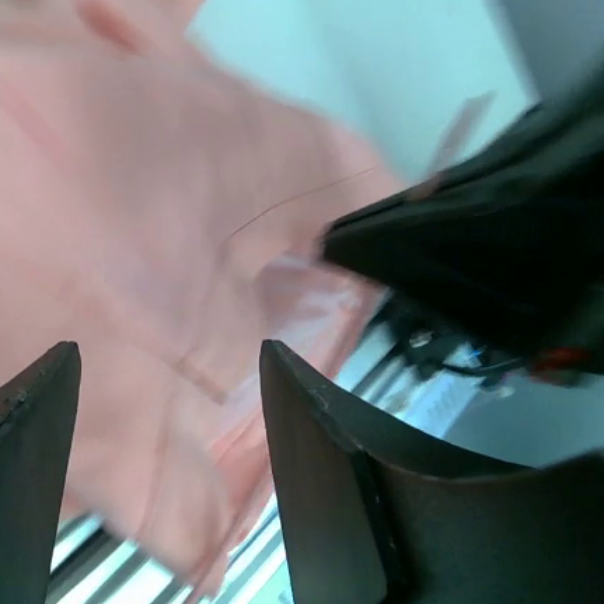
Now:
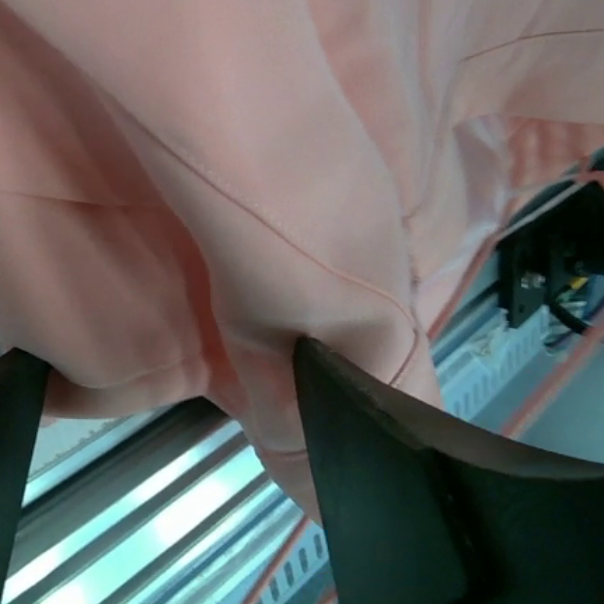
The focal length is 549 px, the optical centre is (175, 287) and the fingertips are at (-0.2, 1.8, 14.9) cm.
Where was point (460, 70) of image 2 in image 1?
[233, 241]
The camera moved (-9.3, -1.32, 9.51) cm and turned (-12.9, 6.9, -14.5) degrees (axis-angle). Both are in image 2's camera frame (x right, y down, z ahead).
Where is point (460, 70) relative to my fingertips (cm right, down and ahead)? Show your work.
In image 1: (233, 241)
Lens distortion: small
Corrected for the turn = (233, 241) rotated by (12.9, -6.9, 14.5) degrees = (194, 122)
Shift in x = 194 − 460 = -266 px
Pixels from centre = 194 − 175 = 19 px
Depth = (focal length × move right − pixels from centre × move ahead) / shift = (549 × (-9.3) − 19 × 9.51) / (-266) = (-5105.7 − 180.69) / (-266) = -5286.39 / (-266) = 19.9 cm
Right of the camera = (x − centre x) × depth / focal length = (460 − 175) × 19.9 / 549 = 10.3 cm
Down from the camera = (y − centre y) × depth / focal length = (70 − 287) × 19.9 / 549 = -7.9 cm
Offset = (right, down, depth) − fingertips = (10.3, -7.9, 19.9) − (-0.2, 1.8, 14.9) = (10.5, -9.7, 5.0) cm
Is that point where the fingertips would close? no
